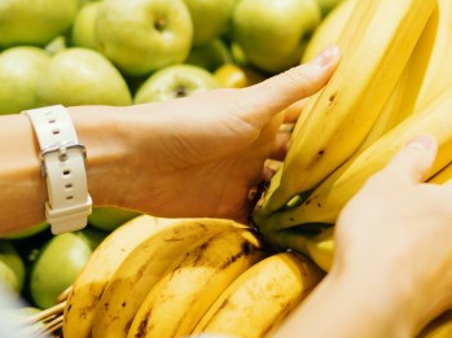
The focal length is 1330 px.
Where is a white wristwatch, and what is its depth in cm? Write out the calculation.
Location: (61, 169)
Opposite edges: (49, 106), (74, 229)
Size in pixels = sqrt((74 - 49)^2 + (229 - 106)^2) = 126 px
Actual size ≈ 7.0 cm
Distance = focal length * actual size / size in pixels = 1330 * 7.0 / 126 = 73.9 cm
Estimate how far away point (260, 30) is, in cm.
95.0
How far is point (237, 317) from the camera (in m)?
0.683
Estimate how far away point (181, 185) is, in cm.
77.5
